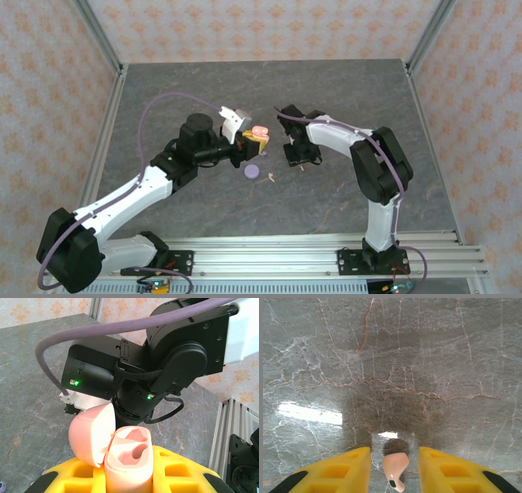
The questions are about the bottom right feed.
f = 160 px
Input: Range to the pale pink stemmed earbud seen at <395, 463>, in inches?
Output: It's roughly 3.7 inches from the lens.
